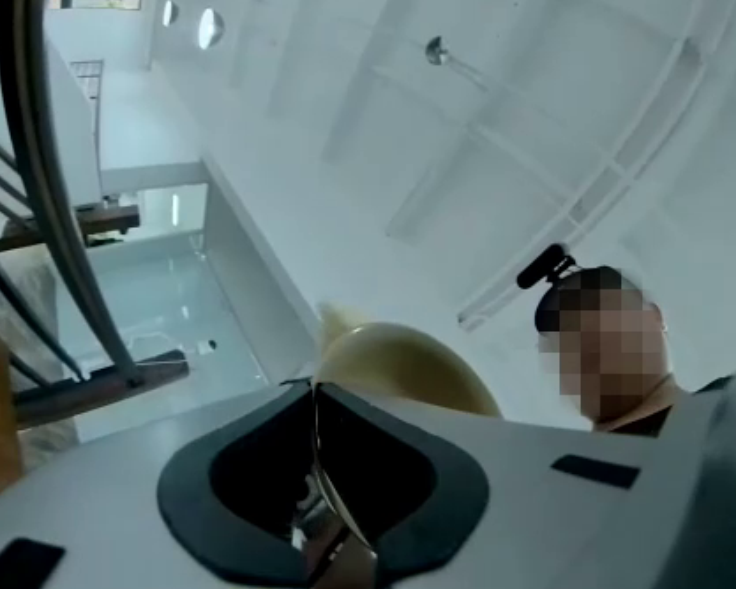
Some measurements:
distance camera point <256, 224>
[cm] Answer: Somewhere near 211.7 centimetres.
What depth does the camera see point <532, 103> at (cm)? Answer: About 177.6 centimetres.
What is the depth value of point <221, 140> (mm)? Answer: Looks like 2598 millimetres.
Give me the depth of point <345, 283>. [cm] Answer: Approximately 222.6 centimetres.
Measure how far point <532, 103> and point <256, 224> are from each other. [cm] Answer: Looks like 261.8 centimetres.
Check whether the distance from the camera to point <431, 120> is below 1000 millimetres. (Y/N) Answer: N
